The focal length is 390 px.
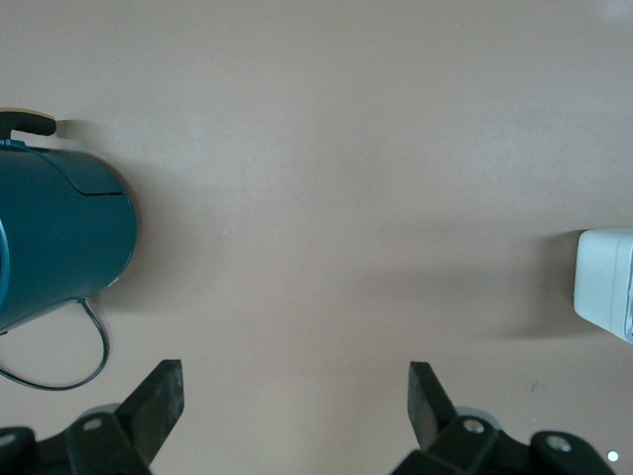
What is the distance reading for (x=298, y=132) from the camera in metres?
0.590

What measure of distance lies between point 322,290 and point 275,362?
0.147m

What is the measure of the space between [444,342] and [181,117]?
0.551m

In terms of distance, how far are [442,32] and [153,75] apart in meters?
0.438

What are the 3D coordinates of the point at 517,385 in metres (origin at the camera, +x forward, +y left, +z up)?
(0.633, -0.336, -0.247)

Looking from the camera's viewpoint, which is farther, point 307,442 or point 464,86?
point 307,442

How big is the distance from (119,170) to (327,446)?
0.572 m

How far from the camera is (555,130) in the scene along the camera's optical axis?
1.910 ft

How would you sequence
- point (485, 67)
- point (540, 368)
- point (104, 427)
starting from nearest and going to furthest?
point (104, 427), point (485, 67), point (540, 368)

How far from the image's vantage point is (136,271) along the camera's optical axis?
0.621m

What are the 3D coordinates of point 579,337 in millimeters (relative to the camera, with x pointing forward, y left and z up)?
(621, -433, -165)

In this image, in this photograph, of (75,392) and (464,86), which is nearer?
(464,86)

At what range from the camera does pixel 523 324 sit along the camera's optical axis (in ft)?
2.034

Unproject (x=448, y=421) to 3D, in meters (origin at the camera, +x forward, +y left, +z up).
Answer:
(0.113, -0.039, -0.055)

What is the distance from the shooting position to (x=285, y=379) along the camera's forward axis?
64.0 cm

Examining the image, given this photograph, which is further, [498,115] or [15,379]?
[15,379]

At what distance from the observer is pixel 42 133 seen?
566mm

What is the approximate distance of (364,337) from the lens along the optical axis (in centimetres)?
62.8

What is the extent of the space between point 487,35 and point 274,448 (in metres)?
0.747

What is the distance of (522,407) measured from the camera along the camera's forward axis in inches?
25.12

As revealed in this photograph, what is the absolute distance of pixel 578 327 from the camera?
2.031ft

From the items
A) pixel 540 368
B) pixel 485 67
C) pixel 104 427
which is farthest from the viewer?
pixel 540 368

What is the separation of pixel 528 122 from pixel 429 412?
0.590 meters
